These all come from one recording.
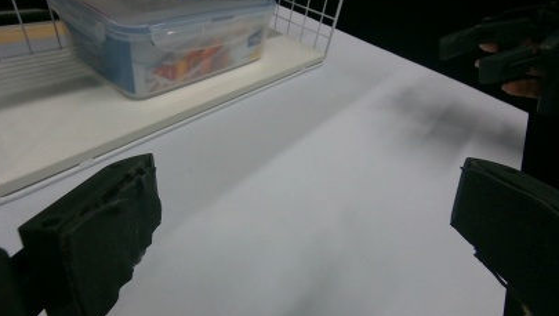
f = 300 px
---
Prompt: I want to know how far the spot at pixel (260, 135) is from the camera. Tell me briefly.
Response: 0.284 meters or so.

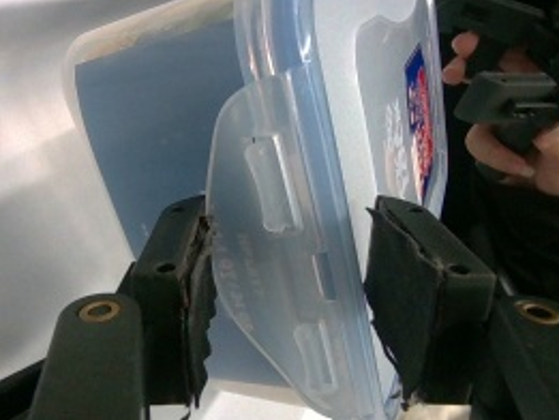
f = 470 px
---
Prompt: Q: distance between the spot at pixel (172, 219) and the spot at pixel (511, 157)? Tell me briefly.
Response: Approximately 0.277 meters.

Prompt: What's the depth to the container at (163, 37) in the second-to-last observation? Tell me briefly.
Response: The camera is 0.239 meters from the container at (163, 37) in the second-to-last observation.

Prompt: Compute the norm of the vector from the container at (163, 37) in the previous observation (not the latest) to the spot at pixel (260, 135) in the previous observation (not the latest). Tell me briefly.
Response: Around 0.116 meters, point to point.

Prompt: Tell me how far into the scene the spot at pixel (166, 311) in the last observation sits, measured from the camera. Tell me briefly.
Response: 0.074 meters, roughly.

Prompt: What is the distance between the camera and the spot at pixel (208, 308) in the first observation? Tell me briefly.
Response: Roughly 0.161 meters.

